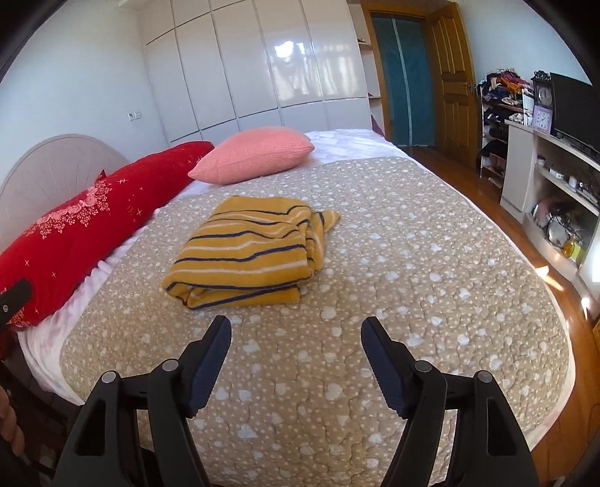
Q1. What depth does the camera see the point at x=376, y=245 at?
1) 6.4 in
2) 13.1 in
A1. 2

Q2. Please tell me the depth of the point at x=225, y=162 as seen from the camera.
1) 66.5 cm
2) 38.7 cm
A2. 1

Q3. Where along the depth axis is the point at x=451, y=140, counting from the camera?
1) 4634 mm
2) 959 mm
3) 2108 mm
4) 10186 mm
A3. 3

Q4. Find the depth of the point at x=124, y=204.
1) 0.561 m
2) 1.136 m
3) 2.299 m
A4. 1

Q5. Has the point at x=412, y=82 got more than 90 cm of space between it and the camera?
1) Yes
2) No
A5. 1

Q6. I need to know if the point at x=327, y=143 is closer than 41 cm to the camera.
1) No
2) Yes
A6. 1

